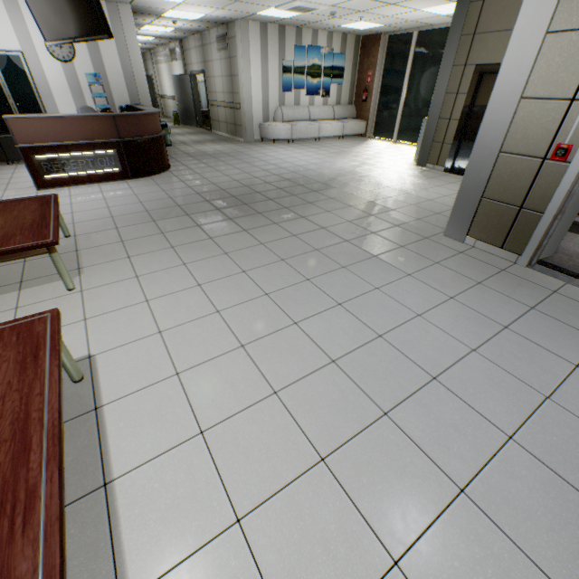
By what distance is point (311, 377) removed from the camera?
2.02m

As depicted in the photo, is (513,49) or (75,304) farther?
(513,49)

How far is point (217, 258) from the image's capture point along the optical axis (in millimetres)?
3408

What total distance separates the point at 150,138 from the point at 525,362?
7204 mm

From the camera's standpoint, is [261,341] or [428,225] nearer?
[261,341]

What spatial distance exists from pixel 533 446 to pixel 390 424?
79cm

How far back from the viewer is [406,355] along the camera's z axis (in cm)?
220

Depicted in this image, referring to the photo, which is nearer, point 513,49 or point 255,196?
point 513,49

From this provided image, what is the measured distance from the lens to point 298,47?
982cm

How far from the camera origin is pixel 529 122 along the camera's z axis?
9.64 feet

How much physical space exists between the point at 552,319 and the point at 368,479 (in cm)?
233

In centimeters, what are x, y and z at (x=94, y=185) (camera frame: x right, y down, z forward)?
(-391, -209, 580)

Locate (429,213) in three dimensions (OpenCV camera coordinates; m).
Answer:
(2.31, -1.26, 4.78)

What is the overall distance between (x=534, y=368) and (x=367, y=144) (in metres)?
10.4

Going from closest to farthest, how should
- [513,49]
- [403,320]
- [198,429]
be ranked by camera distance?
[198,429], [403,320], [513,49]

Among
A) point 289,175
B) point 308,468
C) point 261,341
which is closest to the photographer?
point 308,468

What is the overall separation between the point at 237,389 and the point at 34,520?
112 cm

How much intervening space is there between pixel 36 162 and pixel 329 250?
5.57 metres

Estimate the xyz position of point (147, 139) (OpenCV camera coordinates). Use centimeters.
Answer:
(-297, -315, 608)

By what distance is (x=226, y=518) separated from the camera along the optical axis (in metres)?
1.36

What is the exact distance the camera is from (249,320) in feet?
8.23

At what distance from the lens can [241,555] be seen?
4.10 ft

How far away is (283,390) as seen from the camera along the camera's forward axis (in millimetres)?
1937
